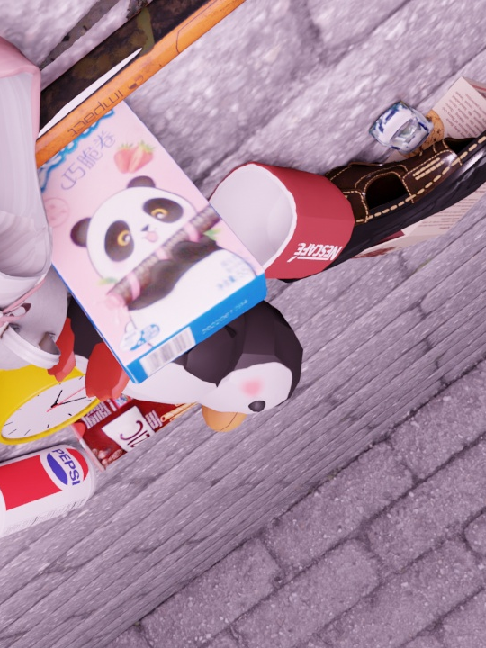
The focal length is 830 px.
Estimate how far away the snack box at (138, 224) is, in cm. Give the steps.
Endpoints: (72, 142), (206, 339)
Actual size ~ 12.9 cm
Size in the image = sqrt((206 - 72)**2 + (339 - 142)**2) = 238 px
Depth = focal length * actual size / size in the image = 830 * 12.9 / 238 = 45.0 cm
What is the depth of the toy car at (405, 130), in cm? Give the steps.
Endpoints: (416, 110), (384, 146)
Actual size ~ 4.3 cm
Size in the image = sqrt((416 - 384)**2 + (146 - 110)**2) = 48 px
Depth = focal length * actual size / size in the image = 830 * 4.3 / 48 = 74.4 cm
